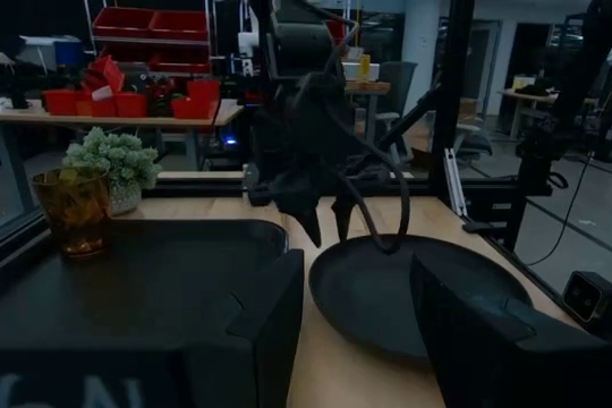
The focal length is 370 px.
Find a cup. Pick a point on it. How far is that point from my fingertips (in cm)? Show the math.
Where the fingertips would meet: pixel (364, 271), depth ~ 11.0 cm
Cup: pixel (71, 188), depth ~ 47.5 cm
Forward = object depth - fingertip depth = 47.5 - 11.0 = 36.5 cm
Right of the fingertips ~ -34.8 cm
Down from the fingertips ~ -4.4 cm
Distance = sqrt(forward**2 + right**2 + down**2) = sqrt(36.5**2 + (-34.8)**2 + (-4.4)**2) = 50.6 cm
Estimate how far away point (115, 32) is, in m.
3.471
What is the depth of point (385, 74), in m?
2.327
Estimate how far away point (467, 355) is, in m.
0.073
